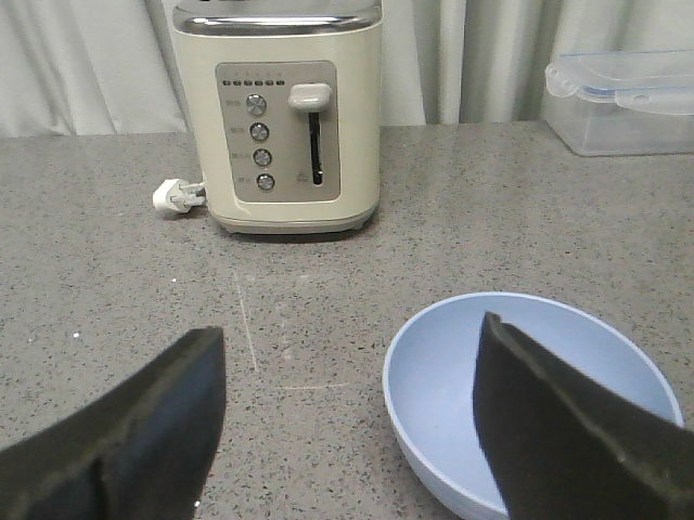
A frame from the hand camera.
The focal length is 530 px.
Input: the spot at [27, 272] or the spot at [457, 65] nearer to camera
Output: The nearer one is the spot at [27, 272].
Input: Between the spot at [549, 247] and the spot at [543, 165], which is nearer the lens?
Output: It's the spot at [549, 247].
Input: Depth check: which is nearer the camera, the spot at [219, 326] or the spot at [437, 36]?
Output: The spot at [219, 326], it seems.
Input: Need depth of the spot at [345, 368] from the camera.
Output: It's 33.6 cm away.
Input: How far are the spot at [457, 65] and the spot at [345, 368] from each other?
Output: Close to 43.4 cm.
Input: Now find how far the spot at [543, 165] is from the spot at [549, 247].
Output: Around 15.4 cm.
